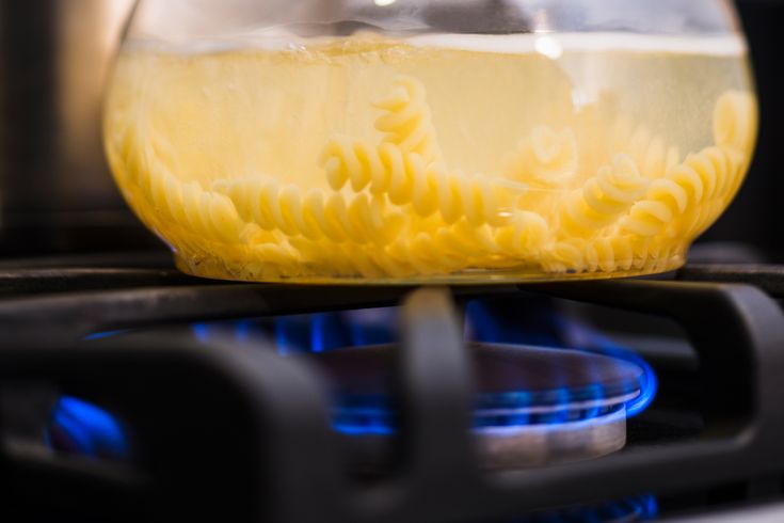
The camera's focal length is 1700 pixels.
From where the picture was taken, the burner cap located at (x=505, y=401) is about 15.5 inches away.
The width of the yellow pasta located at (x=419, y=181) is 0.5 inches.
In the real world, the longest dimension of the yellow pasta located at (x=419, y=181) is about 1.8 inches.
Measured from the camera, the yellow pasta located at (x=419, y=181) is 15.9 inches away.
